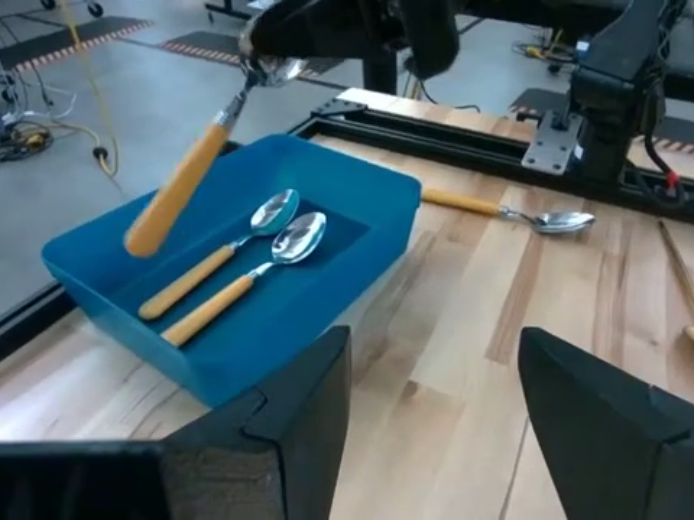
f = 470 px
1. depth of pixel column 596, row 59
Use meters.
About 0.435 metres
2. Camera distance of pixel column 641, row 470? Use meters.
About 0.058 metres
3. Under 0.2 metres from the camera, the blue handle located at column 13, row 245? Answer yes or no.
I can't answer that: there isn't a blue handle in the photo.
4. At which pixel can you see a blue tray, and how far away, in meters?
column 217, row 360, 0.275 metres
